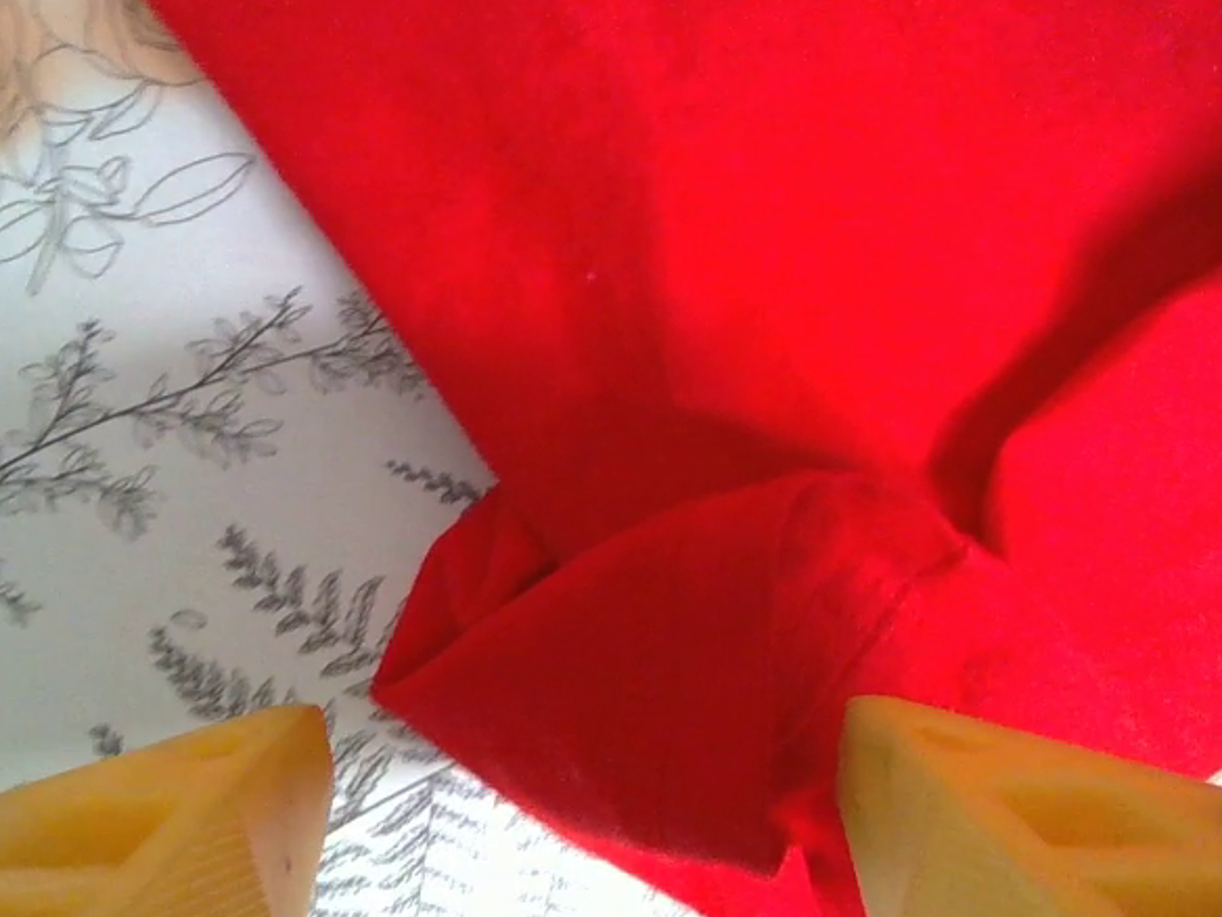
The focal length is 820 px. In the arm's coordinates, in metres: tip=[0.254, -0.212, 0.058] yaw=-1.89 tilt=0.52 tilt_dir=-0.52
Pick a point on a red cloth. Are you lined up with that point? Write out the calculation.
Red cloth: at (800, 258)
Where the gripper would land: (571, 708)
Offset right in the picture: about 0.042 m
Offset up in the picture: about 0.067 m
Picture right, in the arm's axes = (cos(yaw), sin(yaw)) = (cos(-1.89), sin(-1.89)) = (-0.314, -0.949)
Picture up, in the arm's axes = (-sin(yaw), cos(yaw)) = (0.949, -0.314)
Move = offset right * picture right + offset up * picture up = 0.042 * (-0.314, -0.949) + 0.067 * (0.949, -0.314) = (0.050, -0.061) m
New position = tip + move = (0.254, -0.212) + (0.050, -0.061) = (0.304, -0.273) m
Length of the move = sqrt(0.050^2 + (-0.061)^2) = 0.079 m
Lined up (within 0.02 m)? 0.079 >= 0.02, so no
